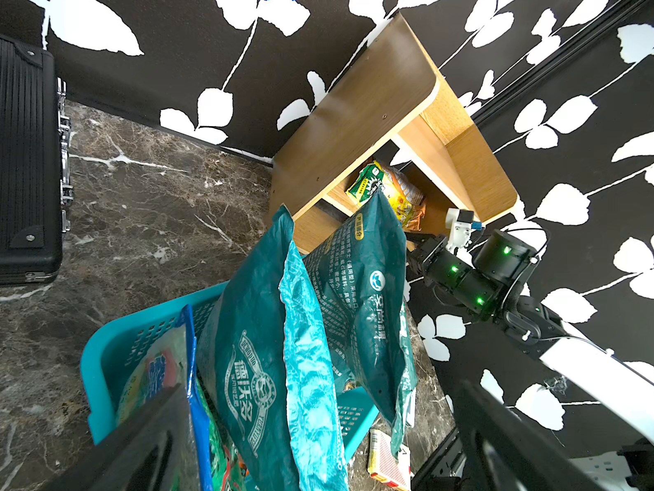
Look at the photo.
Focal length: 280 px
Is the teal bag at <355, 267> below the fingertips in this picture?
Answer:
No.
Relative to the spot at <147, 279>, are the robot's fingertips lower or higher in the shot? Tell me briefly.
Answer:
The robot's fingertips are lower in the shot.
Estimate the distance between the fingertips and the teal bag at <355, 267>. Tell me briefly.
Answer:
12.2 cm from the fingertips.
